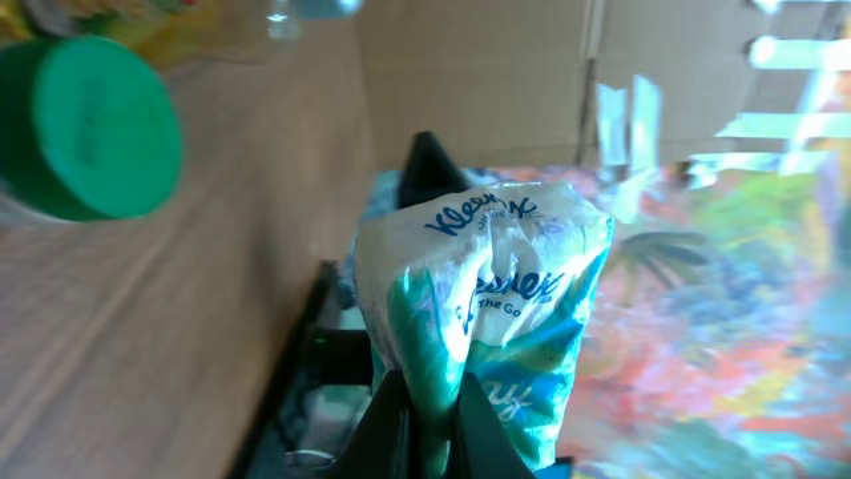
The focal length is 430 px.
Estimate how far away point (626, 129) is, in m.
0.883
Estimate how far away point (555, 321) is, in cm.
9.8
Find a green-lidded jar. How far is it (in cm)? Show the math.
Position in the image: (89, 128)
Edge pixels: (91, 36), (91, 220)
Apparent size = 220 − 36 = 184 px
Physical size ≈ 6.3 cm
Depth = focal length × physical size / apparent size = 430 × 6.3 / 184 = 14.7 cm
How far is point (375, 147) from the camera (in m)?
0.942
